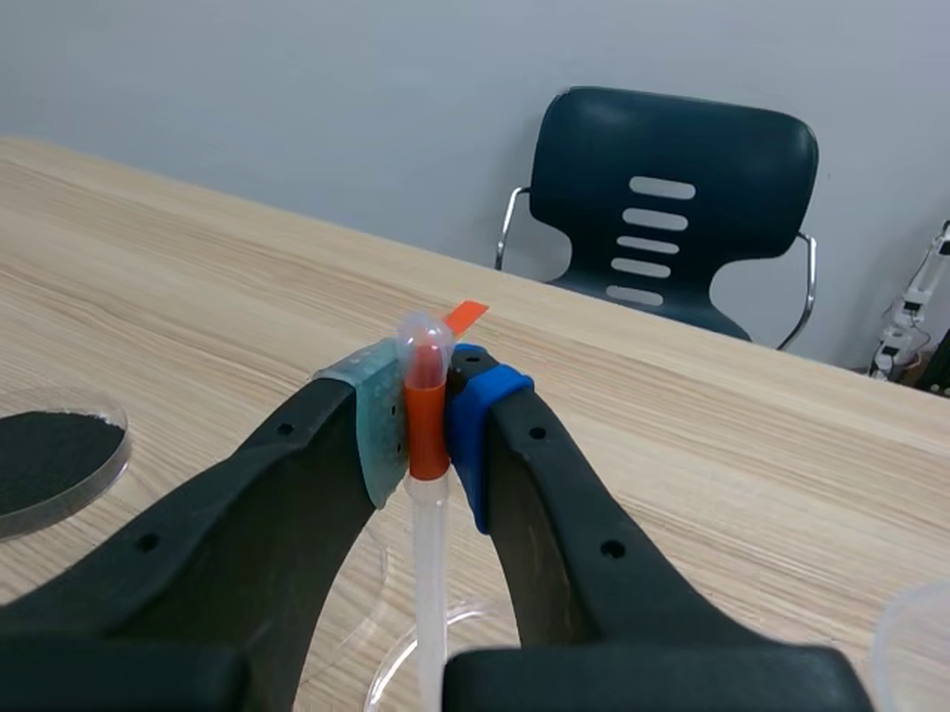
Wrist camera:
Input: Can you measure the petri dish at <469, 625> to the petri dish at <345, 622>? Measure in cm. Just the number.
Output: 4.6
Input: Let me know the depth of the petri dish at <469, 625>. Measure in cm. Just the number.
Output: 21.7
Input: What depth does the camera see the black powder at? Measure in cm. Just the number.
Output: 26.3
